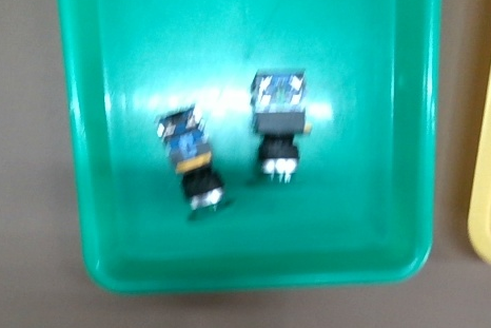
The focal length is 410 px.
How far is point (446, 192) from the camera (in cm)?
30.9
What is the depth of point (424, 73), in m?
0.275
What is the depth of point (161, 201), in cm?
31.4
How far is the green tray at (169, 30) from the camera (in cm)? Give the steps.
Real span ≈ 25.0 cm
Edge pixels: (71, 121), (434, 121)
Span in the image = 434 - 71 = 363 px
Depth = focal length × real span / span in the image = 410 × 25.0 / 363 = 28.2 cm
